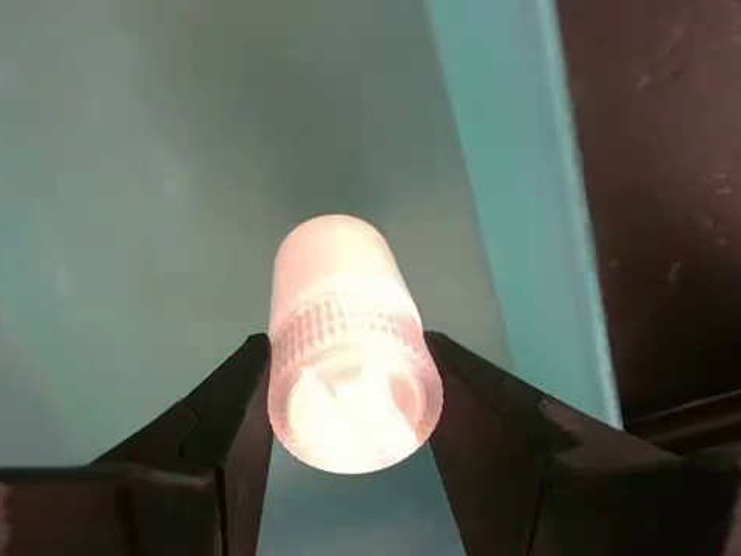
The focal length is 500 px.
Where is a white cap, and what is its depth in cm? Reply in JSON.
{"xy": [348, 315], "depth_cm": 9.5}
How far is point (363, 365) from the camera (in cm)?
8.8
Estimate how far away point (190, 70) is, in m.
0.146
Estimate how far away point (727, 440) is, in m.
0.168
